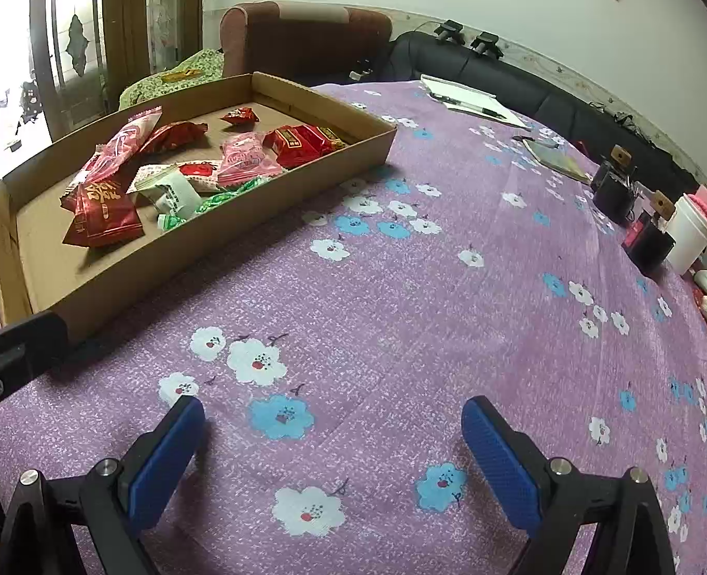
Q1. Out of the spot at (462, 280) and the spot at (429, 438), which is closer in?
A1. spot at (429, 438)

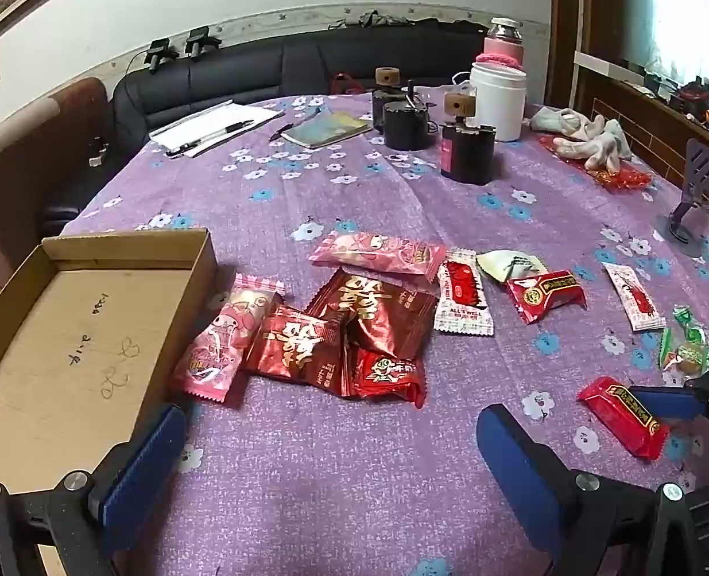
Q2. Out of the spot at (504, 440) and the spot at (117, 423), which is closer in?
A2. spot at (504, 440)

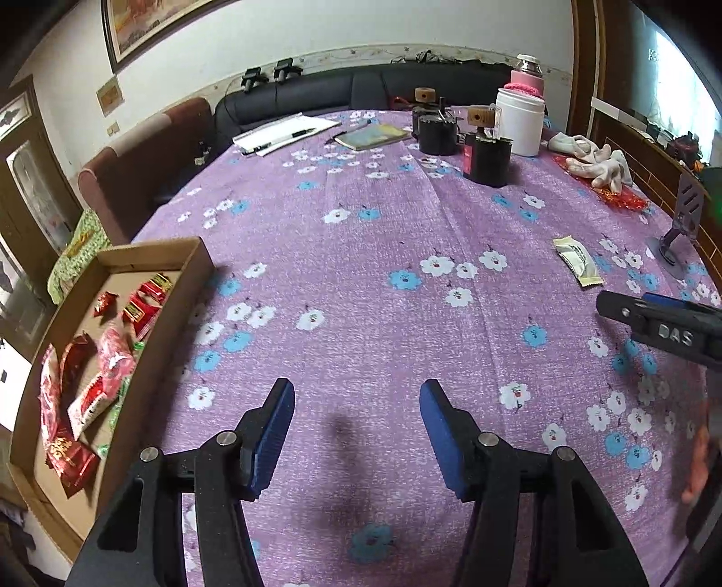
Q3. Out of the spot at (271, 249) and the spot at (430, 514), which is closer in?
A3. spot at (430, 514)

